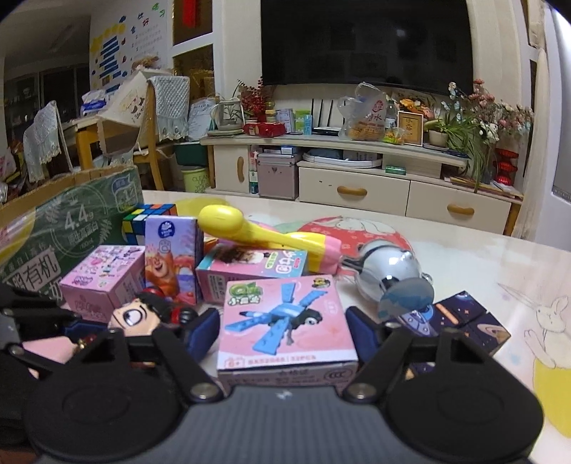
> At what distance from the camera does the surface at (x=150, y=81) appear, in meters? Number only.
1.133
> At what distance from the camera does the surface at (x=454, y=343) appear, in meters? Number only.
0.075
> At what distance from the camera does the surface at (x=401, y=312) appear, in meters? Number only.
0.160
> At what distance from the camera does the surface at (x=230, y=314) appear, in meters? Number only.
0.135
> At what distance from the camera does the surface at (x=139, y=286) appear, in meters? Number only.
0.195
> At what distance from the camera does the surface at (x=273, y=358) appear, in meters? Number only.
0.111
